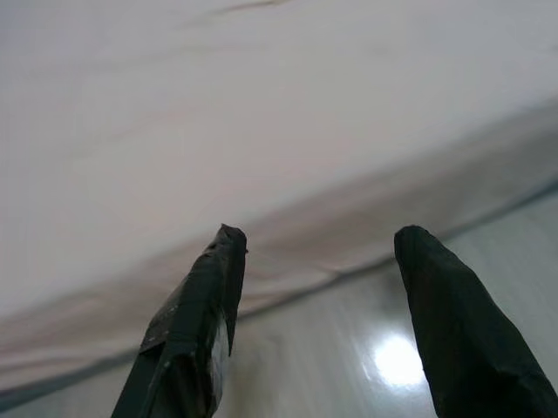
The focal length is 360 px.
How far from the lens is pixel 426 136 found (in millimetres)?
384

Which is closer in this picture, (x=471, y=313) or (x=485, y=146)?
(x=471, y=313)

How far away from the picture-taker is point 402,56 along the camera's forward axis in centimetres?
42.9

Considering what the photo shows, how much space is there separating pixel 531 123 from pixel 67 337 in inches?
23.30

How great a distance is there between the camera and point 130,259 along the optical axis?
370 mm

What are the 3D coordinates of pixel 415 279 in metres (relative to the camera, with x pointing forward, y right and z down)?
(0.091, 0.034, 0.018)

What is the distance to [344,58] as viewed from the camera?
0.443m

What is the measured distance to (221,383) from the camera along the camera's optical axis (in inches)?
2.98

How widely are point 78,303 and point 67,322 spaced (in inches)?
1.54

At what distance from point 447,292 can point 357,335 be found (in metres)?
0.658

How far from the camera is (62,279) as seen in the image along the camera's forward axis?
0.374m

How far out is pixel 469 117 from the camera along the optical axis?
0.385 m

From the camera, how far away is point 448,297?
0.074 m

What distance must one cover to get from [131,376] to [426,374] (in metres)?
0.062

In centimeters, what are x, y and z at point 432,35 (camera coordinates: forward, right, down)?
(43.5, 18.5, -21.4)

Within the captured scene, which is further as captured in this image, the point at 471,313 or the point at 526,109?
the point at 526,109

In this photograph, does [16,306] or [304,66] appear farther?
[304,66]

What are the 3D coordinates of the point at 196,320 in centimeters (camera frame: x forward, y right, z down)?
(6.6, -1.6, 2.1)

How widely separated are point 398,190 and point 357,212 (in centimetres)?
5.3

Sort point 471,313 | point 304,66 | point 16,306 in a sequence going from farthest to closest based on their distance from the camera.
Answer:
1. point 304,66
2. point 16,306
3. point 471,313

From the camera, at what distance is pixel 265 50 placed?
471 millimetres

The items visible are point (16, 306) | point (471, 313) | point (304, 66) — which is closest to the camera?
point (471, 313)

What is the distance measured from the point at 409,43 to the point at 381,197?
198mm
